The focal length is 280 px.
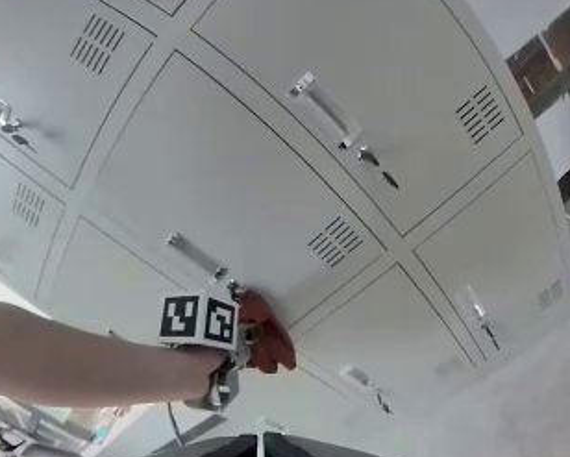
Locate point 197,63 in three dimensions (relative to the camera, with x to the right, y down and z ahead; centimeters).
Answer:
(-10.2, -20.9, 33.1)

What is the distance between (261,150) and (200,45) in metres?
0.152

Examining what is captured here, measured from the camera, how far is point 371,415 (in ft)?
1.974

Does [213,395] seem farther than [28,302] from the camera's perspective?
No

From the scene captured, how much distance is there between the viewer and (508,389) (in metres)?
0.508

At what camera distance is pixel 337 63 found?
336 mm

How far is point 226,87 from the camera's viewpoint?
344 mm

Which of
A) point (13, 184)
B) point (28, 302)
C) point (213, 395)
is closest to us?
point (213, 395)

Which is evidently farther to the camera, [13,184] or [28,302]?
[28,302]

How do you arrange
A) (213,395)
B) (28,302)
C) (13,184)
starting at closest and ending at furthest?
(213,395) < (13,184) < (28,302)

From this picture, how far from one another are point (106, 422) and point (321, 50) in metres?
2.567

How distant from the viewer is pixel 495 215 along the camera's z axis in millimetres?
408

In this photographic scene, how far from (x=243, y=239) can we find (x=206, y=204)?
0.075m

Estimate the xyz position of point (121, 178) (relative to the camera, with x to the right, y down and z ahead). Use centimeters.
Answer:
(-23.4, -8.2, 37.8)

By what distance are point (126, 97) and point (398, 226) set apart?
418mm

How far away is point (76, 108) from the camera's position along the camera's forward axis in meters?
0.337

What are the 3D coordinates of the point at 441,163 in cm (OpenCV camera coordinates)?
(21.6, -9.7, 38.1)

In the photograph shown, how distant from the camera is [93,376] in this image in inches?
8.09

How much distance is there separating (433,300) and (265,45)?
0.467 metres

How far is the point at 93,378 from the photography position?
205mm

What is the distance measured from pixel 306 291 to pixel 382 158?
23.3cm

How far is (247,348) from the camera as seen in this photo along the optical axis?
14.59 inches

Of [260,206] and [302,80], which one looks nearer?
[302,80]
